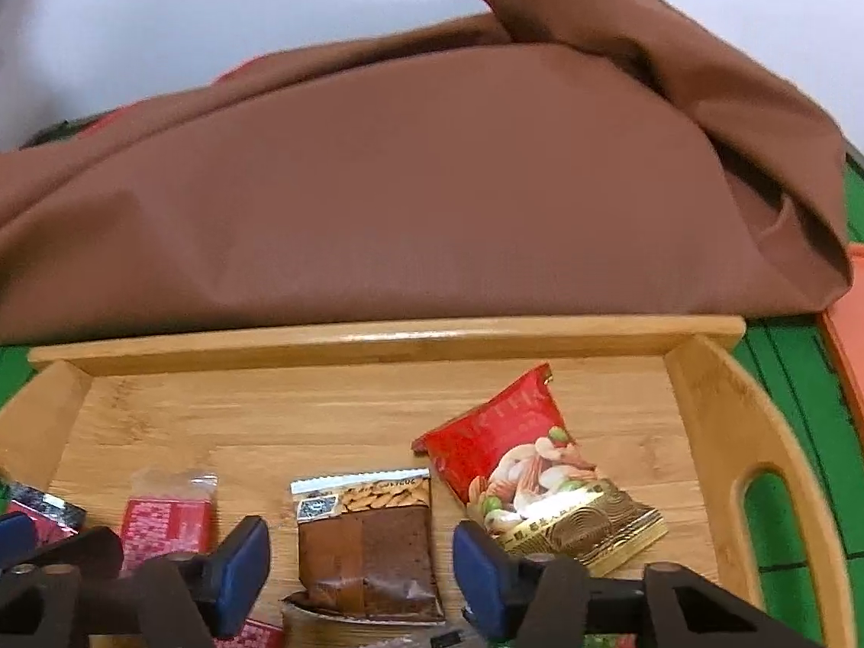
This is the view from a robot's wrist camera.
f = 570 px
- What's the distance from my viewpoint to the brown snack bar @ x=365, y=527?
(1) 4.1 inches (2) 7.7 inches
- (2)
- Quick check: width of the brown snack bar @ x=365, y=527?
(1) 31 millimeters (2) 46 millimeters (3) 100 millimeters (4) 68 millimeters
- (2)
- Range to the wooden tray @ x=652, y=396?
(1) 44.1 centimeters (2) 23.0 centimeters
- (2)
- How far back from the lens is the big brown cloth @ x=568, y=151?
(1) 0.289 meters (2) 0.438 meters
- (1)
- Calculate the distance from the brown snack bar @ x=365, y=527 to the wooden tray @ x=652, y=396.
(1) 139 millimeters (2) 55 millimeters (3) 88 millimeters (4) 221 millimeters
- (1)
